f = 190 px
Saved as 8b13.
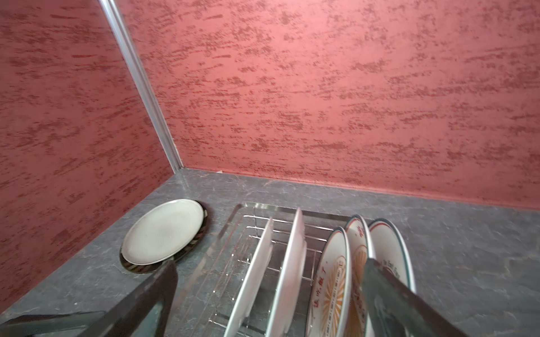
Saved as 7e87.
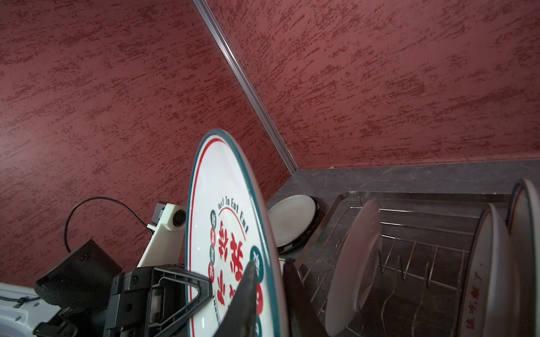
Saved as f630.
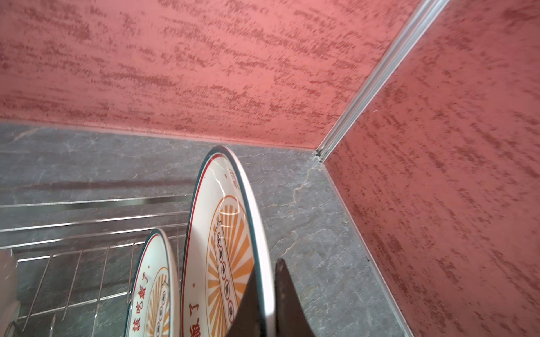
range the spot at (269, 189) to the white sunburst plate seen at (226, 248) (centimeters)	32.2
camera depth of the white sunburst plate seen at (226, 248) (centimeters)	15.6
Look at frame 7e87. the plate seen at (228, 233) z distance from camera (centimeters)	14.3
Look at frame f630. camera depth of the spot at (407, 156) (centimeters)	45.2
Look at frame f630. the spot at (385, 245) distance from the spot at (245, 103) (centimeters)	49.6
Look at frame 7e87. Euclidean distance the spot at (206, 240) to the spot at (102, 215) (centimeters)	59.9
